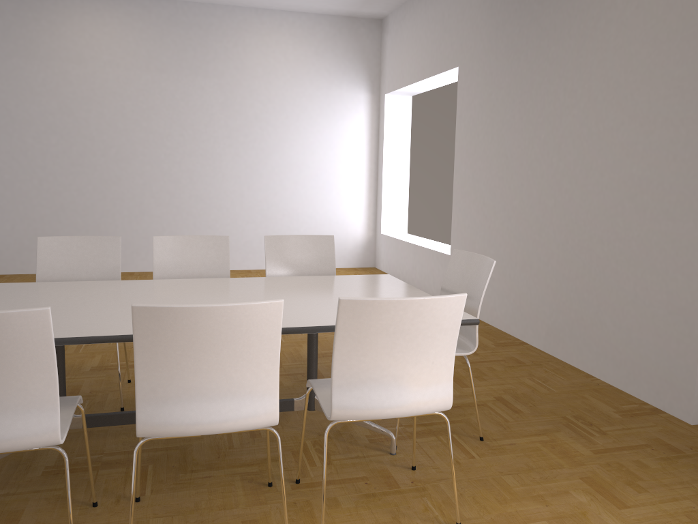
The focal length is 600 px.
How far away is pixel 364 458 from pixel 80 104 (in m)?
6.46

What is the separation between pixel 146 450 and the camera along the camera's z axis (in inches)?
114

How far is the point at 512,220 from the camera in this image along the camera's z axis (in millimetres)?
5160

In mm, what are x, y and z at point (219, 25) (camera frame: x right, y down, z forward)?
(-1688, -2920, 7896)

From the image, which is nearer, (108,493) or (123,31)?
(108,493)

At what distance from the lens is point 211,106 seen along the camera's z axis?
26.2 ft

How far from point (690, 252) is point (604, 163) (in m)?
0.92

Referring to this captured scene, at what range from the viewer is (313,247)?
4.08 meters

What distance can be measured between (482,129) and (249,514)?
4.26 metres

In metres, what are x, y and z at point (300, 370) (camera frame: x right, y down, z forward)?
(-0.33, 0.83, 4.14)

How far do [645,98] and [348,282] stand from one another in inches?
83.6

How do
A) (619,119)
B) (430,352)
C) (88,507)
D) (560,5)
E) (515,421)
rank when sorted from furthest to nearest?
1. (560,5)
2. (619,119)
3. (515,421)
4. (88,507)
5. (430,352)

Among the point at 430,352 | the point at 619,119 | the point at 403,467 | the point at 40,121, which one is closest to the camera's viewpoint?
the point at 430,352

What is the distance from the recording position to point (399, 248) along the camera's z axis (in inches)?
310

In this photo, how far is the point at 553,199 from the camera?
15.1 ft

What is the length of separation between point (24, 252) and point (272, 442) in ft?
19.6

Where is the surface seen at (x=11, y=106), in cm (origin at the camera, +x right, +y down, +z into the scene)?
(-411, -175, 738)

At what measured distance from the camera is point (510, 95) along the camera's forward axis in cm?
518

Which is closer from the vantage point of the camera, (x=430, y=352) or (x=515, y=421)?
(x=430, y=352)

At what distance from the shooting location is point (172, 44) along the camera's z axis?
7.77 m

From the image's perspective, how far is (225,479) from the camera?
104 inches

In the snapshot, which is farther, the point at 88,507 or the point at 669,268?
the point at 669,268

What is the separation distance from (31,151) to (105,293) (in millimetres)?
5430
